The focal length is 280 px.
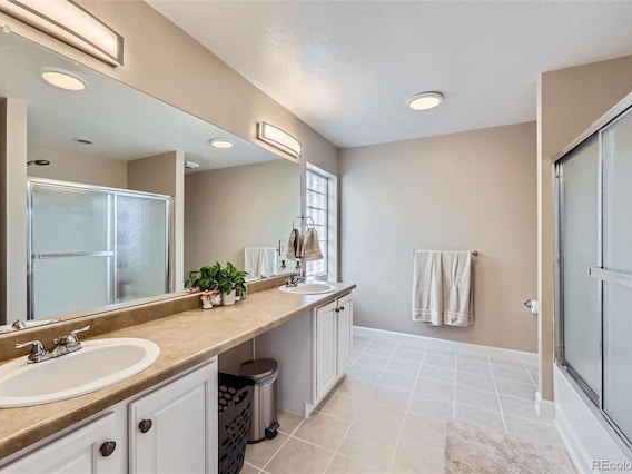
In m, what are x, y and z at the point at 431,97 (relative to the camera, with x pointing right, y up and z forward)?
(0.91, 1.12, 2.31)

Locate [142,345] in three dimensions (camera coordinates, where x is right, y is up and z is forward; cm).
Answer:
(-67, -42, 107)

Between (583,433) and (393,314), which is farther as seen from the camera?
(393,314)

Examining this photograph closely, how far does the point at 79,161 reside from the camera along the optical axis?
1.20 metres

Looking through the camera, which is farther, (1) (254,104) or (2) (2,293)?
(1) (254,104)

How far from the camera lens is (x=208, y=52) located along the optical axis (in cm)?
174

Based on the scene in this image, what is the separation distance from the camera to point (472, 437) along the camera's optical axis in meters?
1.77

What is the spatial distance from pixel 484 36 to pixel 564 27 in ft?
1.31

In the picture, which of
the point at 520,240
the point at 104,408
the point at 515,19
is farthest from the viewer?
the point at 520,240

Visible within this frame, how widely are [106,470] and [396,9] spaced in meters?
2.17

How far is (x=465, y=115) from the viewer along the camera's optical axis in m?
2.69

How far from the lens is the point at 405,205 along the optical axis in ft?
11.0

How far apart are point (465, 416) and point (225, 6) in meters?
2.87

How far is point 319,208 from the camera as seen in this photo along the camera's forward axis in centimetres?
356

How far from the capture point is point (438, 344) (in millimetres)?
3191

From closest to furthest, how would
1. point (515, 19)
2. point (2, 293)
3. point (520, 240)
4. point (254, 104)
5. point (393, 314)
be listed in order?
point (2, 293) → point (515, 19) → point (254, 104) → point (520, 240) → point (393, 314)

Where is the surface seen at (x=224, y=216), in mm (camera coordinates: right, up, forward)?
(-653, 146, 1985)

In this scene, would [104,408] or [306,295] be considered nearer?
[104,408]

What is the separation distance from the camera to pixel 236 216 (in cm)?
210

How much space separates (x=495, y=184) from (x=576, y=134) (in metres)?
1.01

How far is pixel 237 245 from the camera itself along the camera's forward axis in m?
2.11

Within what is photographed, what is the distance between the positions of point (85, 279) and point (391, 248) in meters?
2.92

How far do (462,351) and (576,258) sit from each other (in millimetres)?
1704
